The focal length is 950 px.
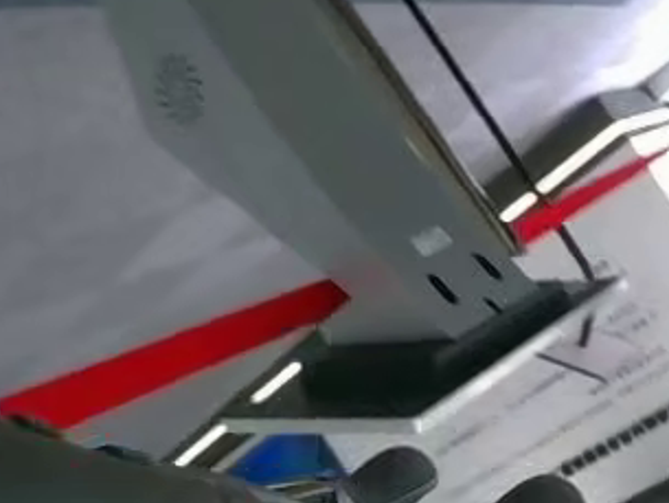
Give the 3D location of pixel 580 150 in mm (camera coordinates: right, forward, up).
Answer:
(1495, 5627, 615)

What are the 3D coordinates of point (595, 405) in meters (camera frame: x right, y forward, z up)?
(1.646, 5.763, -0.970)

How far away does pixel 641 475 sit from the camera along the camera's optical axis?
18.704ft

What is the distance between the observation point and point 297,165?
1174mm

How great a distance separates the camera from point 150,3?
1267 mm

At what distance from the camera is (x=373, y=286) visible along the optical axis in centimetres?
115.2

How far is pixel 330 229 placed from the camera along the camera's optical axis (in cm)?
116.8

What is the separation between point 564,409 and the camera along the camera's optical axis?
5.851 meters

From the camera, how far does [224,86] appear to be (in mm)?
1218

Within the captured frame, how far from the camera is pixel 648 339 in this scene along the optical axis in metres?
5.557

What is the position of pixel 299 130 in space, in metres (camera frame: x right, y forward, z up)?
(-0.037, 1.190, 0.146)

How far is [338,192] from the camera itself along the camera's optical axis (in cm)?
116.5
